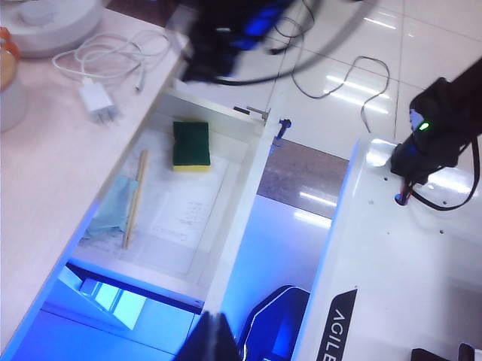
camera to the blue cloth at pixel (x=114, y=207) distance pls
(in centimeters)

It's about 58.2 cm away.

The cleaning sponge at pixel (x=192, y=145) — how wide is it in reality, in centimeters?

Just about 7.0 cm.

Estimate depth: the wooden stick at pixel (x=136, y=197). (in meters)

That's 0.619 m.

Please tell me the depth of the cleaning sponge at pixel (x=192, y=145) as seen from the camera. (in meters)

Close to 0.672 m.

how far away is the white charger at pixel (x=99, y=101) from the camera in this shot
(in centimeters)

Somewhere near 47.8 cm.

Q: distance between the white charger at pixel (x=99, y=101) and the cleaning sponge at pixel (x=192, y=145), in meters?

They're about 0.222 m apart.

